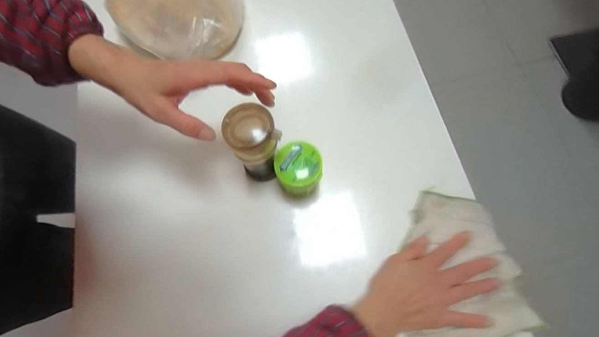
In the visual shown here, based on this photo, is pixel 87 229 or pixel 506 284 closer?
pixel 506 284

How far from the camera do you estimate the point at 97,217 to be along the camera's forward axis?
0.492 meters

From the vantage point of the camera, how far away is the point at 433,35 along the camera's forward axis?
6.037 ft

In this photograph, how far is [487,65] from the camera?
1586 millimetres

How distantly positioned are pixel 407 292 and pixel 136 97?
382 mm

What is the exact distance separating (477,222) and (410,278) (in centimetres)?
14.2

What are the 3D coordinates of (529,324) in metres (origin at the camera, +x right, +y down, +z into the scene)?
(0.296, 0.202, 0.401)

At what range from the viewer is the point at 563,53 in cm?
129.4

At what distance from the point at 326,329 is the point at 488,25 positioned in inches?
74.62

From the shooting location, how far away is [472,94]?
1654 millimetres

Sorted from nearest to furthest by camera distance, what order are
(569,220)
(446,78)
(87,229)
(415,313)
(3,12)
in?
(3,12) → (415,313) → (87,229) → (569,220) → (446,78)

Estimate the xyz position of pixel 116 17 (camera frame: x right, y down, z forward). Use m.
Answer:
(-0.312, -0.259, 0.532)

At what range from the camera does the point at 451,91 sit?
1.730m

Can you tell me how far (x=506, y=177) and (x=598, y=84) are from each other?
0.512 m

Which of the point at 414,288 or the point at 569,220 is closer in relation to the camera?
the point at 414,288

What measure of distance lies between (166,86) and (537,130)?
1702 mm

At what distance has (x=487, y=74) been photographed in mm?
1579

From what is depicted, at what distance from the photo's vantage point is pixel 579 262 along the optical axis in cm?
123.0

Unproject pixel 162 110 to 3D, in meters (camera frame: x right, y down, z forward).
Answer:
(-0.135, -0.057, 0.306)

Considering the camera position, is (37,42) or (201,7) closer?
(37,42)

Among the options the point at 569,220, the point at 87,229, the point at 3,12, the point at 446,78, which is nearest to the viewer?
the point at 3,12

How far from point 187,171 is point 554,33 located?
175.4cm

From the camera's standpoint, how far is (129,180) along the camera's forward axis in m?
0.514
